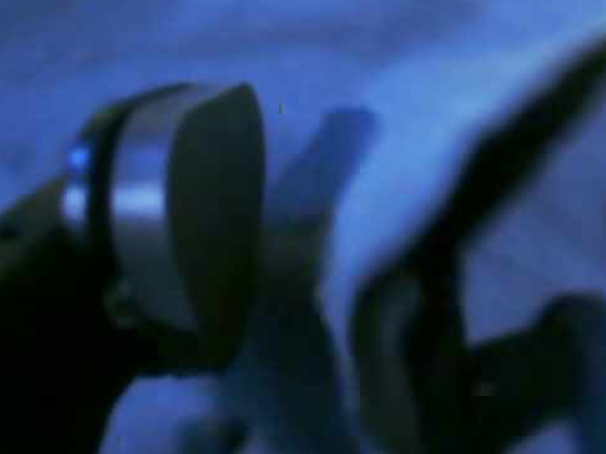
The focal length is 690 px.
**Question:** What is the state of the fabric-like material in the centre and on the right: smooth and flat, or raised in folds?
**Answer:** Raised in folds

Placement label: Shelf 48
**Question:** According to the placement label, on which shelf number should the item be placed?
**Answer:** The item should be placed on shelf 48.

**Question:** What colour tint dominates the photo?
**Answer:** The photo is dominated by a blue tint.

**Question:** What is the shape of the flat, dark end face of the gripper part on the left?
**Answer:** Elongated, with rounded sides

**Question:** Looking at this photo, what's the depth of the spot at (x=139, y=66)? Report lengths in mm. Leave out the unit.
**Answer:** 152

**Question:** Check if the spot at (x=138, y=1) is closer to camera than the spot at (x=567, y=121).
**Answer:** nope

